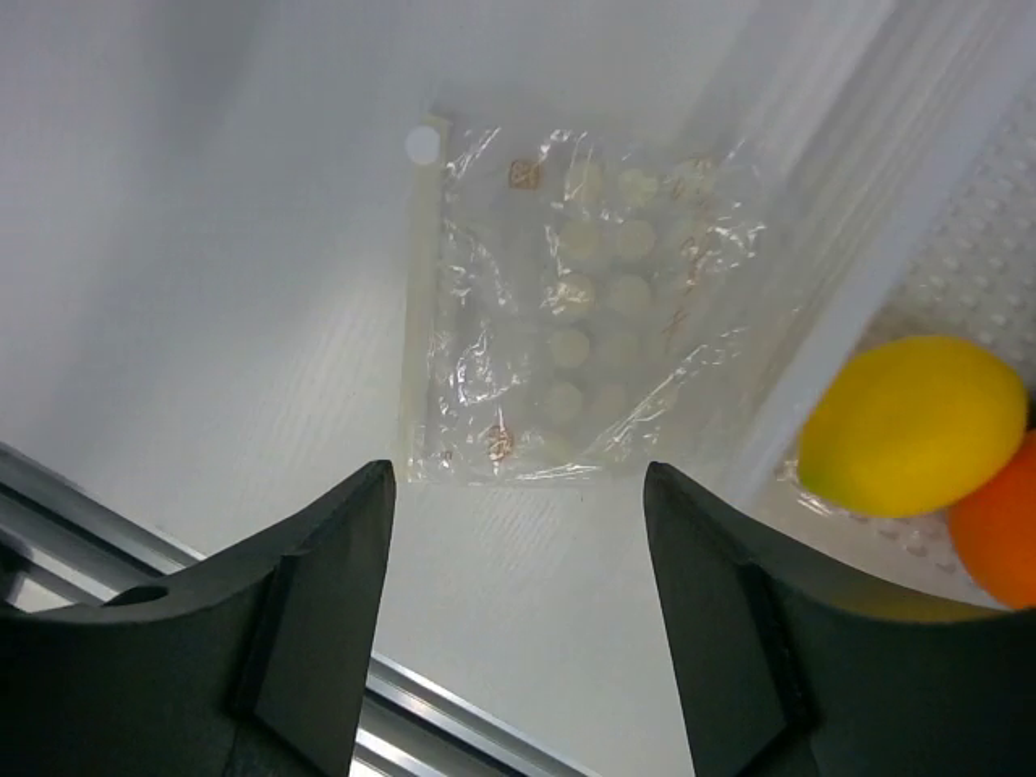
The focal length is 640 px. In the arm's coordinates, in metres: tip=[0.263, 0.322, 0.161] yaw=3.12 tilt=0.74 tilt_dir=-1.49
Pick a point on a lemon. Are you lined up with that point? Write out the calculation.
Lemon: pixel (918, 420)
Where the gripper would land, going straight down: (550, 392)
Offset right in the image ~ 0.136 m
Offset up in the image ~ 0.000 m
Image right, in the arm's axes = (cos(yaw), sin(yaw)) = (cos(3.12), sin(3.12)) = (-1.000, 0.022)
Image up, in the arm's axes = (-sin(yaw), cos(yaw)) = (-0.022, -1.000)
Move = offset right * image right + offset up * image up = 0.136 * (-1.000, 0.022) + 0.000 * (-0.022, -1.000) = (-0.136, 0.003) m
Goal = tip + move = (0.263, 0.322) + (-0.136, 0.003) = (0.127, 0.325) m
Distance to move = sqrt((-0.136)**2 + 0.003**2) = 0.136 m
Lined up (within 0.02 m)? 0.136 >= 0.02, so no
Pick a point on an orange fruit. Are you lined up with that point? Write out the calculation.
Orange fruit: pixel (994, 518)
Where the gripper would land, going straight down: (550, 392)
Offset right in the image ~ 0.172 m
Offset up in the image ~ -0.040 m
Image right, in the arm's axes = (cos(yaw), sin(yaw)) = (cos(3.12), sin(3.12)) = (-1.000, 0.022)
Image up, in the arm's axes = (-sin(yaw), cos(yaw)) = (-0.022, -1.000)
Move = offset right * image right + offset up * image up = 0.172 * (-1.000, 0.022) + (-0.040) * (-0.022, -1.000) = (-0.171, 0.044) m
Goal = tip + move = (0.263, 0.322) + (-0.171, 0.044) = (0.092, 0.366) m
Distance to move = sqrt((-0.171)**2 + 0.044**2) = 0.177 m
Lined up (within 0.02 m)? 0.177 >= 0.02, so no
